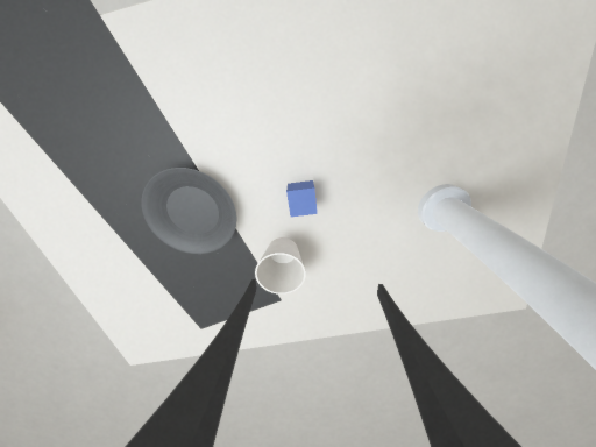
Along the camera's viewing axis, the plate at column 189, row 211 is forty-seven centimetres out.
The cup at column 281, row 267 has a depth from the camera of fifty-one centimetres.
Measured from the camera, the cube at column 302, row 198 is forty-one centimetres away.
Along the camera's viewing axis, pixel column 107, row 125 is forty centimetres out.
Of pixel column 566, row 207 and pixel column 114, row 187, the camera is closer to pixel column 114, row 187.
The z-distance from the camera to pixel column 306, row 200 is forty-one centimetres.
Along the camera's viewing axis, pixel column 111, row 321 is sixty centimetres out.
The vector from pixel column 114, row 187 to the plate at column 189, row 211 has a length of fourteen centimetres.
